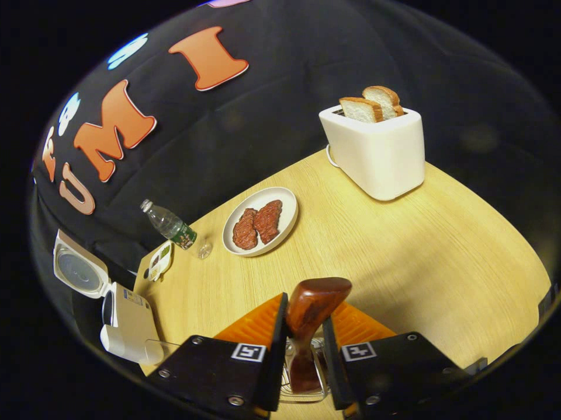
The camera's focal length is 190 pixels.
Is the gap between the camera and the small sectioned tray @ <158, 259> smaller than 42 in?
yes
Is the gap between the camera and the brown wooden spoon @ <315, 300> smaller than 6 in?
yes
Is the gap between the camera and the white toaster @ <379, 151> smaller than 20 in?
yes
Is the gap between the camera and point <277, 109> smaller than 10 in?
no
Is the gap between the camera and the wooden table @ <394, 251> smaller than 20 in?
yes
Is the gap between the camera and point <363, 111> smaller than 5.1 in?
no
